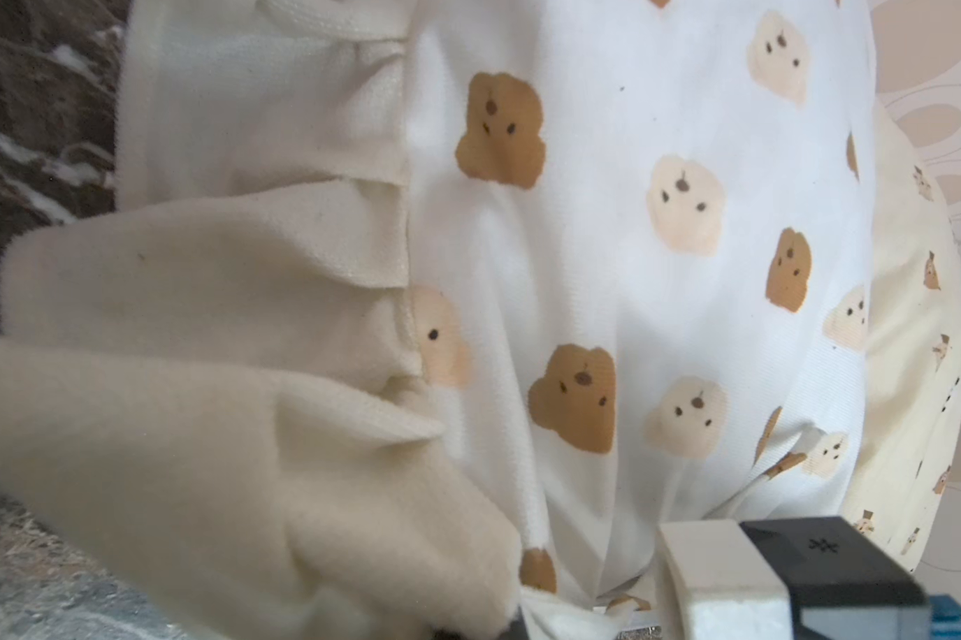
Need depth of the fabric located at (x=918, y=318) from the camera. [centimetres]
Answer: About 36.9 centimetres from the camera.
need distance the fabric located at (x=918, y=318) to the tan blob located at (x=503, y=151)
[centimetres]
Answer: Just about 41.8 centimetres.
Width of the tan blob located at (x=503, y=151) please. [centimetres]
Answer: Around 2.1 centimetres, I'd say.
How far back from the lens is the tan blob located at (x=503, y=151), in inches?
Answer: Roughly 5.0 inches.
